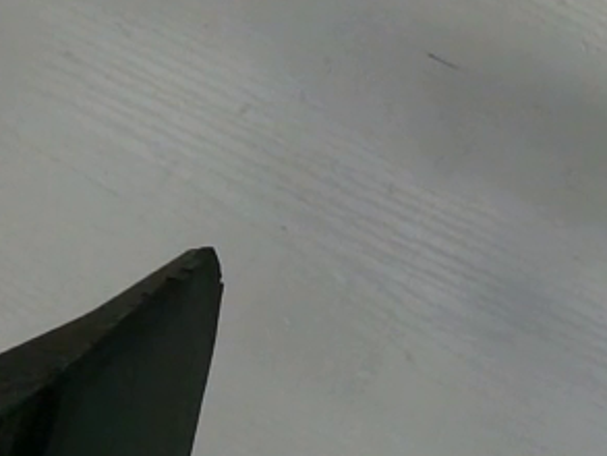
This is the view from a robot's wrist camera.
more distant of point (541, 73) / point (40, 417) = Point (541, 73).
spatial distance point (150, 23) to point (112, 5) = 1.4 cm.
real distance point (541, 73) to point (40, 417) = 19.4 cm.
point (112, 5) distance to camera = 27.6 cm.
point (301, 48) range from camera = 26.1 cm.
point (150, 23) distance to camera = 27.4 cm.
